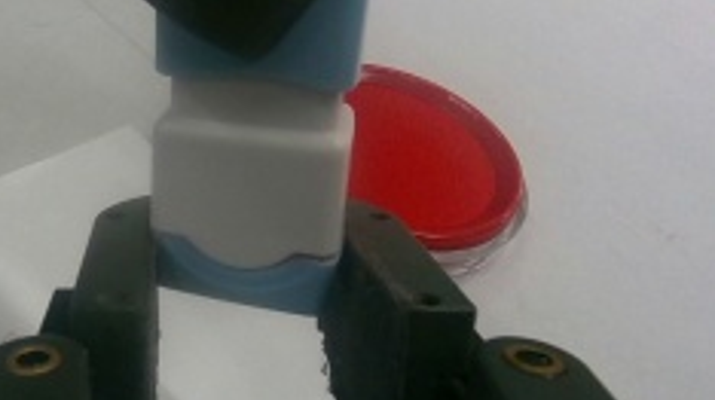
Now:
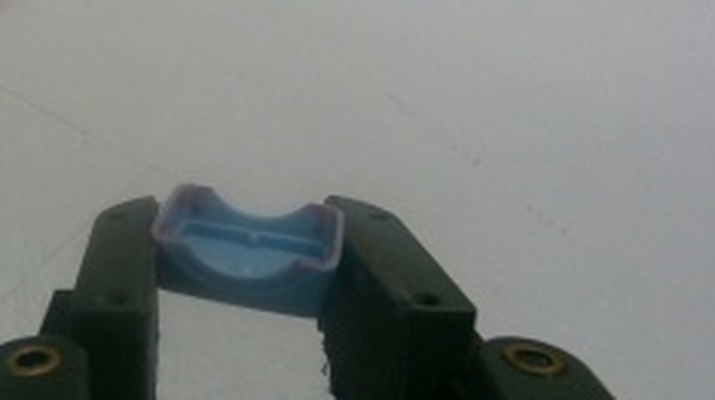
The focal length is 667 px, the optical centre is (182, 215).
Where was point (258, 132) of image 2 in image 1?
out of view
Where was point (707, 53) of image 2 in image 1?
out of view
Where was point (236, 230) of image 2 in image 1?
moved
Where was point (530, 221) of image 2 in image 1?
out of view
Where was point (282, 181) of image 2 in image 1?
out of view
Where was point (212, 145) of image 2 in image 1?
out of view
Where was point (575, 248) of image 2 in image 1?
out of view
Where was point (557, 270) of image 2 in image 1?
out of view
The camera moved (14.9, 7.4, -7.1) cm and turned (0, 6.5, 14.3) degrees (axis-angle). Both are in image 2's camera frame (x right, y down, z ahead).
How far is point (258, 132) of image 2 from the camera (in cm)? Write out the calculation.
In image 1: out of view, so can't triangulate
Depth: about 22.4 cm
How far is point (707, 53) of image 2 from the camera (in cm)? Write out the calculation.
In image 1: out of view, so can't triangulate
Depth: about 27.8 cm
